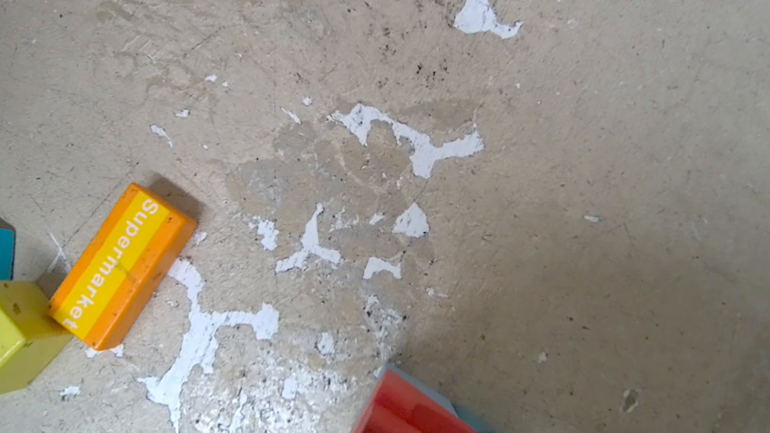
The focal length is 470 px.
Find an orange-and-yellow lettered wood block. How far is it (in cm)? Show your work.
Location: (137, 246)
Edges: (88, 247), (153, 290)
Size in pixels = √((153 - 88)² + (290 - 247)²) = 78 px
Real size ≈ 3.0 cm
Depth = focal length × real size / size in pixels = 470 × 3.0 / 78 = 18.1 cm
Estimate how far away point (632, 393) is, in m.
0.19
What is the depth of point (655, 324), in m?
0.20
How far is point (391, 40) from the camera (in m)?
0.22
